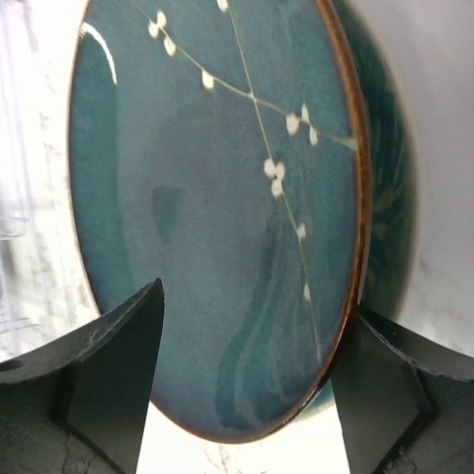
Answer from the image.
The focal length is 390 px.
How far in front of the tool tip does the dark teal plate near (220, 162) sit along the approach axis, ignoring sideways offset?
6.4 centimetres
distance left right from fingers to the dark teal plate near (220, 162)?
1.0 centimetres left
